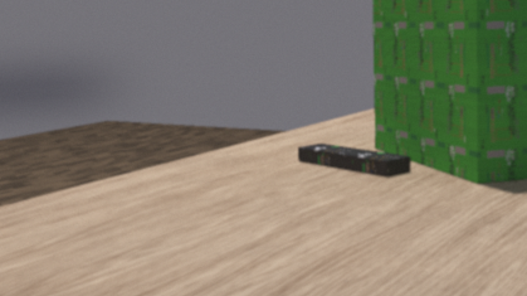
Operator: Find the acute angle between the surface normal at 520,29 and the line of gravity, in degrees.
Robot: Around 90 deg.
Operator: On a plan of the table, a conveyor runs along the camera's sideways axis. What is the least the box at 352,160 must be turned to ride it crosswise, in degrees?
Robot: Around 39 deg.
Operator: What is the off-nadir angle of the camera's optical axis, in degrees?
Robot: Around 81 deg.
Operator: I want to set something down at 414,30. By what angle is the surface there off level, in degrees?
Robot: Around 90 deg.
